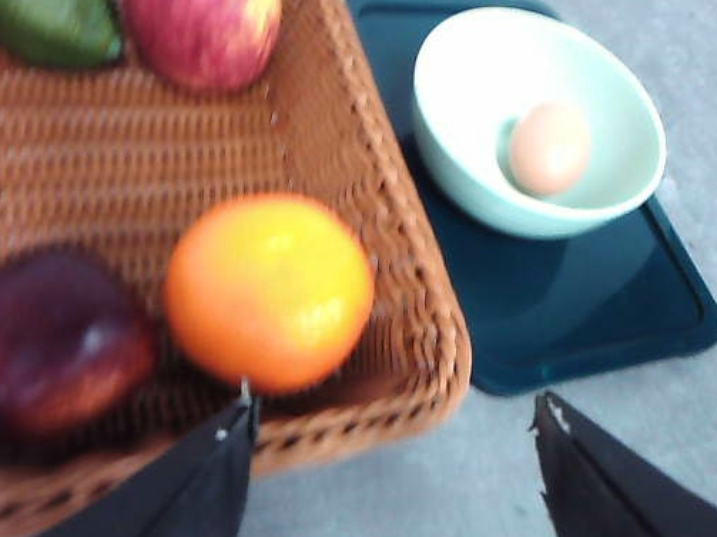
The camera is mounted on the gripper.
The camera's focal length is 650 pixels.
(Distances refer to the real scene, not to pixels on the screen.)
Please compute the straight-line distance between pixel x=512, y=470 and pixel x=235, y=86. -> They're about 22.2 cm apart.
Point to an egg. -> x=552, y=147
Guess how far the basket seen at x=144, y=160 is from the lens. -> 31.0 cm or so.
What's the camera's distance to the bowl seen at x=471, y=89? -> It's about 37.1 cm away.
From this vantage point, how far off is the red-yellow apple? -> Around 28.1 cm.
